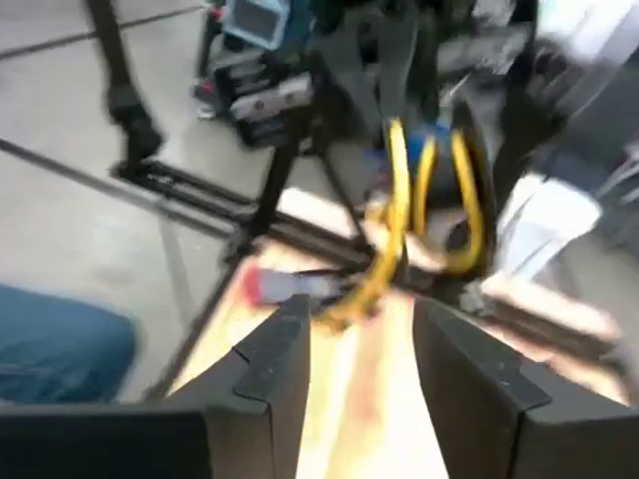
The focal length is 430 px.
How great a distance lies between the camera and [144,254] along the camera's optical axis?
65.64 inches

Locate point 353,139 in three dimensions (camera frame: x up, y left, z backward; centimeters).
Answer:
(5.4, -1.8, -23.0)

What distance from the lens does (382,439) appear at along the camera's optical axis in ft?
1.78

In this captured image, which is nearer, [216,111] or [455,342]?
[455,342]

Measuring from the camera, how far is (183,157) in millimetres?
2258

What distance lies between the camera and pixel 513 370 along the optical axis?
69 mm

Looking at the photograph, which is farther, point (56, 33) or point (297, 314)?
point (56, 33)

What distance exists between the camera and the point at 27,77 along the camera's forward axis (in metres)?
2.37

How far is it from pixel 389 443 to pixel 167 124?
2.34m

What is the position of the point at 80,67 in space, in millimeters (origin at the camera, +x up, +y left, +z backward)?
(1059, 1469, -2650)

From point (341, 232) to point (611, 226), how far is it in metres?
3.52

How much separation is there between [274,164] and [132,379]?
934 mm

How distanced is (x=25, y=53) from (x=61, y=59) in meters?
0.18

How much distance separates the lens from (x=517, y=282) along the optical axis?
933 millimetres

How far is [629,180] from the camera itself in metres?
3.16

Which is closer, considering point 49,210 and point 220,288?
point 220,288

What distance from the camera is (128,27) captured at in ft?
11.10

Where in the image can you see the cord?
(400,186)
